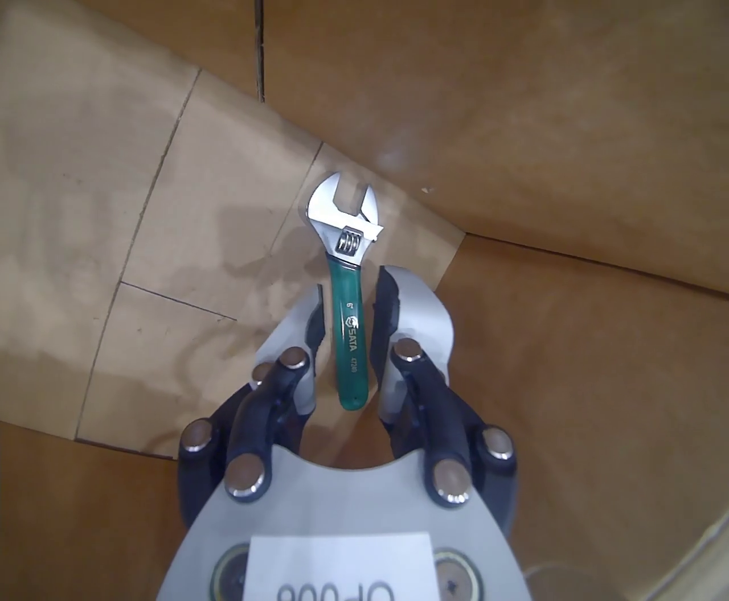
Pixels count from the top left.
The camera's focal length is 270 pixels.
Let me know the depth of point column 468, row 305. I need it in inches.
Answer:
6.0
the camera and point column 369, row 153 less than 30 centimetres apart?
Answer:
yes
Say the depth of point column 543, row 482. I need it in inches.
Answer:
3.4
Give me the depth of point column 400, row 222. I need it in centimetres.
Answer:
16.6
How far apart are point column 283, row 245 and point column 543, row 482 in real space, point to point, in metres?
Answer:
0.153
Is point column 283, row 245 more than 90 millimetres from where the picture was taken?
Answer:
yes
